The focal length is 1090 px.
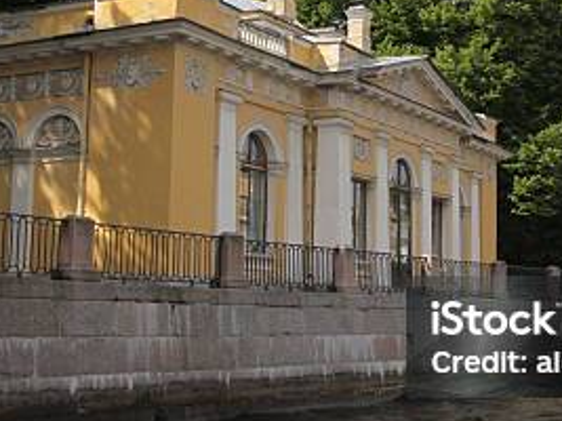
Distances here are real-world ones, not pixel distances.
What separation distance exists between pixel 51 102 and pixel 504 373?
1066 cm

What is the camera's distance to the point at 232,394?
1514cm

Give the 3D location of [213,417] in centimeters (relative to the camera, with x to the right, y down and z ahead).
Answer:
(-90, 279, 1470)

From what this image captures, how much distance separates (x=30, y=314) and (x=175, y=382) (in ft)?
8.51

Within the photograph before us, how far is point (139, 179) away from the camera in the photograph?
18.2m

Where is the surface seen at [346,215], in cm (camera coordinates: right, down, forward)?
(132, 10, 2199)

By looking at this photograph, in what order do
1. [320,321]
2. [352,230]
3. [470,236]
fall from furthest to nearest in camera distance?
1. [470,236]
2. [352,230]
3. [320,321]

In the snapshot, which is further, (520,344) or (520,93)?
(520,93)

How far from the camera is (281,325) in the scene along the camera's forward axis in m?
16.3

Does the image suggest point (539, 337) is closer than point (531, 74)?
Yes

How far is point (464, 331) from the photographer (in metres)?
21.7

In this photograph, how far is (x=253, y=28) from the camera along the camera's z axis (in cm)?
2064

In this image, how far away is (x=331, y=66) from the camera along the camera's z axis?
74.1ft

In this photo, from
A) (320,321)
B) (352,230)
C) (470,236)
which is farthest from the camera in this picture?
(470,236)

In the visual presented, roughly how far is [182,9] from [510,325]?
34.2 feet

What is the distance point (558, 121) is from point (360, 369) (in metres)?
15.8

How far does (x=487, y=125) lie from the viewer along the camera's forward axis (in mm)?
29471

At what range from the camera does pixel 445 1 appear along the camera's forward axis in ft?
105

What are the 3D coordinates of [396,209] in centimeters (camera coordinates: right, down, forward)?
(271, -3, 2533)

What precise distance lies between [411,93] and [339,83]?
352 centimetres

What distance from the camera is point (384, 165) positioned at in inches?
936

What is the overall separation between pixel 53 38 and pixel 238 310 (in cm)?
656
